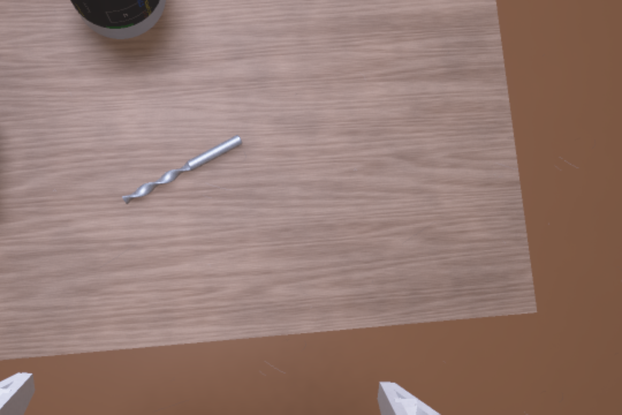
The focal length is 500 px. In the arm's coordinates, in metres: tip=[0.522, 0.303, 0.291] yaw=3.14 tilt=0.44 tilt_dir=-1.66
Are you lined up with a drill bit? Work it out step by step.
Drill bit: pixel (188, 166)
Going straight down, the gripper lands at: (220, 309)
Error right in the image ≈ -0.024 m
Error up in the image ≈ 0.090 m
Image right, in the arm's axes = (cos(yaw), sin(yaw)) = (cos(3.14), sin(3.14)) = (-1.000, 0.002)
Image up, in the arm's axes = (-sin(yaw), cos(yaw)) = (-0.002, -1.000)
Move = error right × image right + error up × image up = -0.024 × (-1.000, 0.002) + 0.090 × (-0.002, -1.000) = (0.024, -0.090) m
Target = tip + move = (0.522, 0.303) + (0.024, -0.090) = (0.546, 0.213) m
Length of the move = √(0.024² + (-0.090)²) = 0.093 m
Lined up (within 0.02 m)? 0.093 ≥ 0.02, so no
